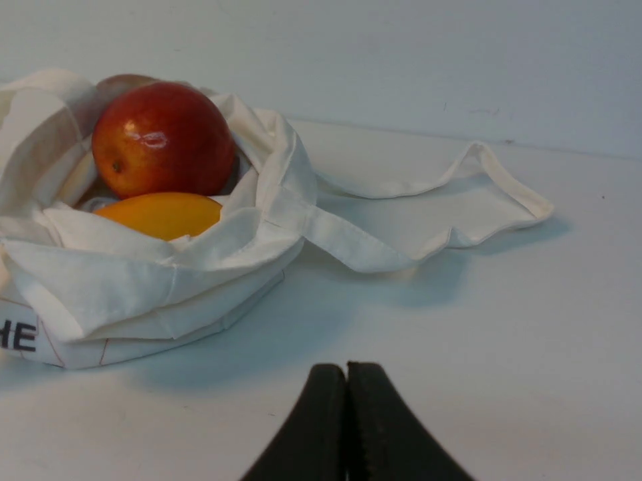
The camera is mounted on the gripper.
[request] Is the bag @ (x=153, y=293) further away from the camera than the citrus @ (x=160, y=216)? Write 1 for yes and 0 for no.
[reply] 0
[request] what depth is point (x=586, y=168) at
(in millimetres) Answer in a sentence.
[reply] It's 562 mm away.
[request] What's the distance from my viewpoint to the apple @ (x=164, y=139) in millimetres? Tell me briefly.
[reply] Maybe 355 mm.
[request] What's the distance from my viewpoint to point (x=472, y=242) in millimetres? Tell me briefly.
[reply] Close to 427 mm.
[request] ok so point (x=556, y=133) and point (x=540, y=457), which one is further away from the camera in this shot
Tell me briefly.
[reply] Looks like point (x=556, y=133).
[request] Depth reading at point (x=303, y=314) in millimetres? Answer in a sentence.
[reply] That's 361 mm.
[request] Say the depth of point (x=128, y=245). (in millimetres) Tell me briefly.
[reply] 293 mm.
